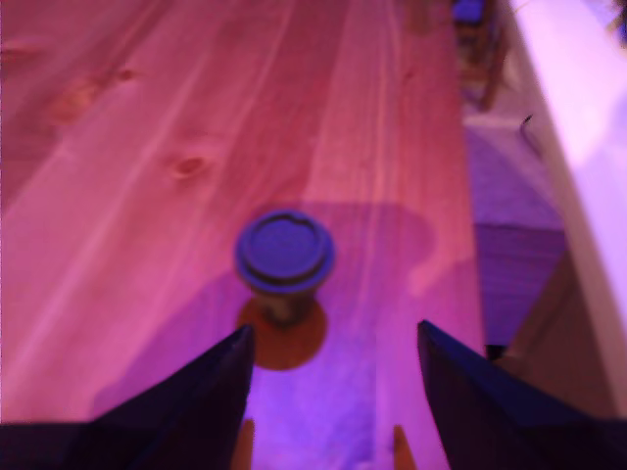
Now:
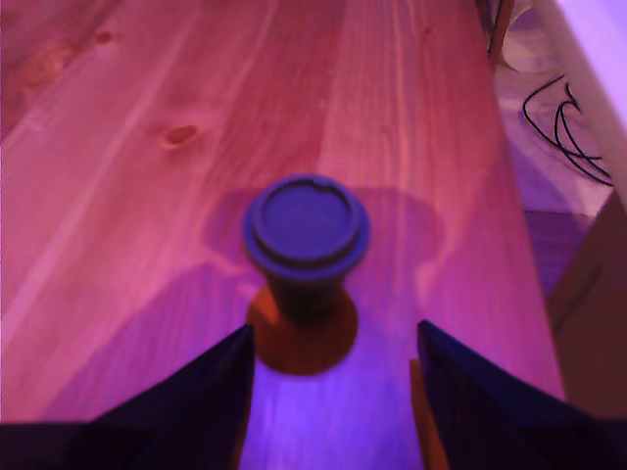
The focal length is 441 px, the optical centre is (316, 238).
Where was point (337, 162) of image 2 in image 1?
[321, 192]
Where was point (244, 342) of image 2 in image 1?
on the gripper
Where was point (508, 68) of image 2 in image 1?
[509, 88]
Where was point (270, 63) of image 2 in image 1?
[269, 101]
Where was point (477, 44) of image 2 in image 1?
[452, 87]
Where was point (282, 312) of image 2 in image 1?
[267, 318]
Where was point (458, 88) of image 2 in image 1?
[431, 128]
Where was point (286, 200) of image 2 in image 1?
[270, 229]
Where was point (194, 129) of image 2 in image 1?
[201, 161]
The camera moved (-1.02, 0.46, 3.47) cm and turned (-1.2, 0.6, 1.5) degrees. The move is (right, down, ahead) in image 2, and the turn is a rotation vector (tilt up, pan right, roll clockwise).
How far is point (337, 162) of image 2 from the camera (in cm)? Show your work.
Same point in image 1: (321, 192)
Lens distortion: small
Without the rotation = (321, 192) rotated by (1.2, -0.6, -1.5) degrees = (315, 183)
Parallax in x = 315 - 337 = -22 px
Pixels from centre = 315 - 316 = -1 px
Depth = (focal length * move right - pixels from centre * move ahead) / parallax = (441 * (-1.02) - (-1) * 3.47) / (-22) = (-449.82 - (-3.47)) / (-22) = -446.35 / (-22) = 20.3 cm
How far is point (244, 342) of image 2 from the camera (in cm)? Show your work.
Same point in image 1: it moves with the camera, so can't triangulate
Estimated depth ≈ 11.5 cm
